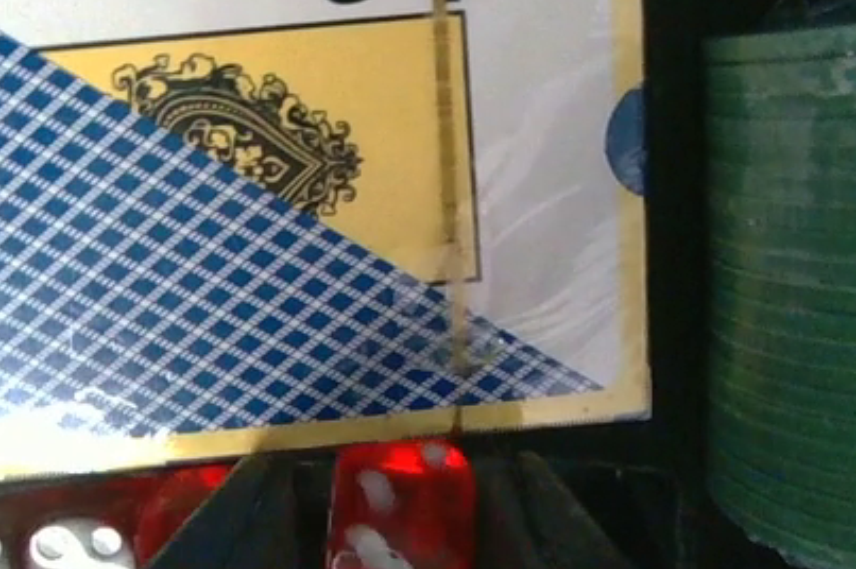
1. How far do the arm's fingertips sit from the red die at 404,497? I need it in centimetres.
From the fingertips, the distance to the red die at 404,497 comes to 0.3 centimetres.
